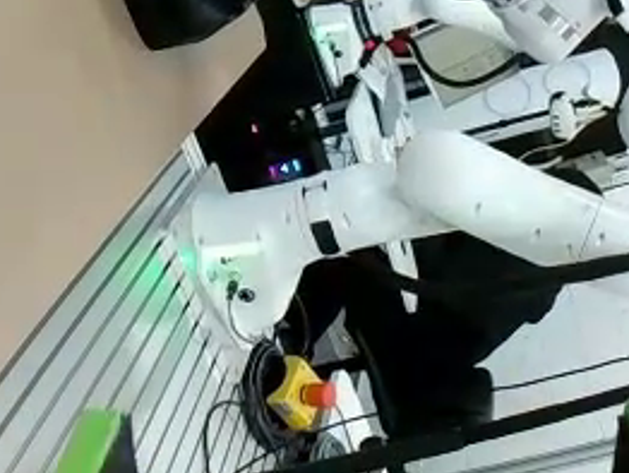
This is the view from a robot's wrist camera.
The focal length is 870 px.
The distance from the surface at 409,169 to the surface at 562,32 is 15 inches.
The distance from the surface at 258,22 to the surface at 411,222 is 14 inches.
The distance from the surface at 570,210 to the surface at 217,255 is 17 inches.
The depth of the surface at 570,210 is 40 inches.
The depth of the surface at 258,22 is 47 inches.
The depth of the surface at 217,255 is 44 inches.
